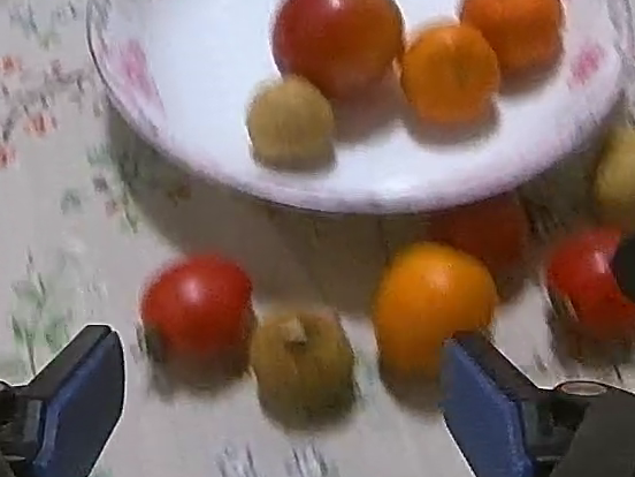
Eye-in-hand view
Someone wants to drag the plate located at x=177, y=28 to the orange located at x=434, y=293. Do they drag it right or left in the picture?
Right

width of the orange located at x=434, y=293 more than 2 inches? Return a boolean.
False

Horizontally in the photo, is the path from the orange located at x=434, y=293 to the red tomato located at x=337, y=32 to the right or to the left?
Left

When the orange located at x=434, y=293 is moved to the red tomato located at x=337, y=32, is the motion up or down in the image?
Up

To land on the orange located at x=434, y=293, should the plate located at x=177, y=28 move up or down on screen?
Down

